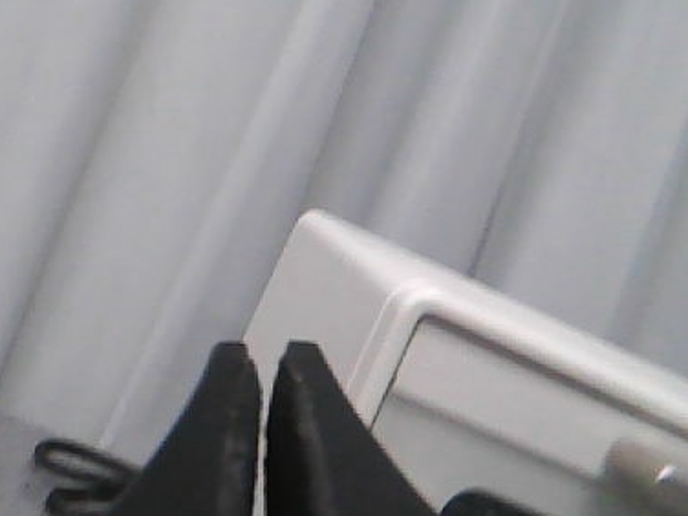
Question: 0.4 m: is the surface at (200, 328) farther than that from the camera? Yes or no?
Answer: yes

Question: Distance from camera: which is greater, the surface at (397, 88) or the surface at (355, 363)?
Answer: the surface at (397, 88)

Question: Please tell me the depth of the surface at (524, 107) as seen from the camera. Measure in meters.
Answer: approx. 0.699 m

Question: Distance of the surface at (637, 225) relative to the surface at (355, 363) in meters?
Answer: approx. 0.450 m

Question: Could you estimate how far the surface at (81, 469) is from the camera in meters?
Answer: approx. 0.546 m

Question: Depth ordering question: the surface at (637, 225) in front of the surface at (454, 473) relative to the camera? Yes or no?
Answer: no

